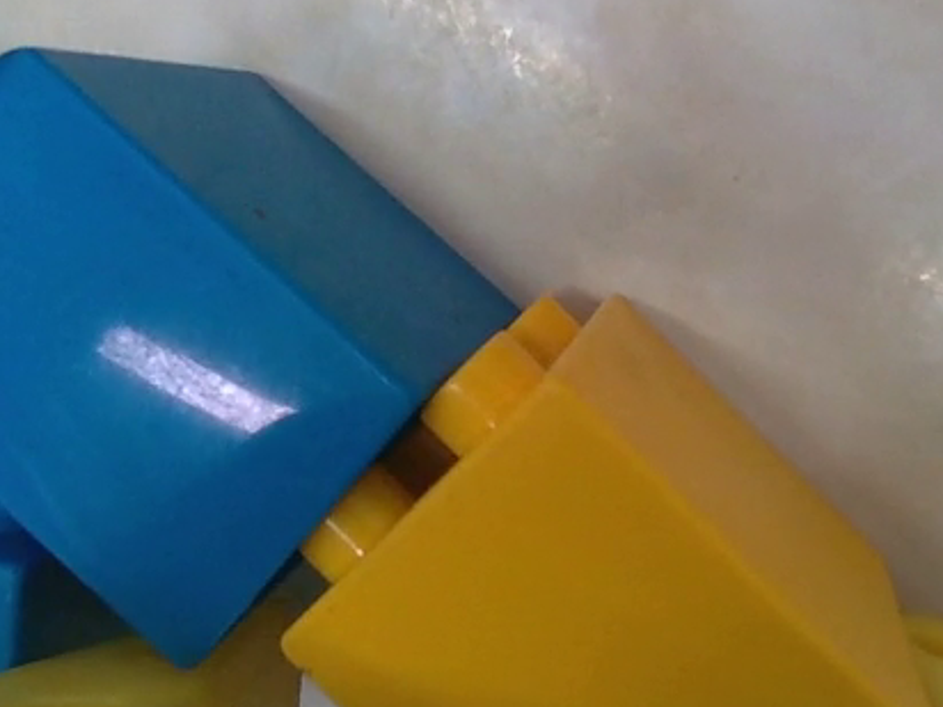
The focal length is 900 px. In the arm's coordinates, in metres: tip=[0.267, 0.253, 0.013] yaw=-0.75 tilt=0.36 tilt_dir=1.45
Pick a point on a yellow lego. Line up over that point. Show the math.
Yellow lego: pixel (621, 630)
Going straight down, the gripper lands at: (564, 642)
Offset right in the picture ≈ 0.010 m
Offset up in the picture ≈ 0.017 m
Picture right, in the arm's axes = (cos(yaw), sin(yaw)) = (cos(-0.75), sin(-0.75)) = (0.732, -0.682)
Picture up, in the arm's axes = (-sin(yaw), cos(yaw)) = (0.682, 0.732)
Move = offset right × picture right + offset up × picture up = 0.010 × (0.732, -0.682) + 0.017 × (0.682, 0.732) = (0.019, 0.006) m
Target = tip + move = (0.267, 0.253) + (0.019, 0.006) = (0.286, 0.259) m
Distance to move = √(0.019² + 0.006²) = 0.01992 m
Already lined up (within 0.02 m)? 0.01992 < 0.02, so yes
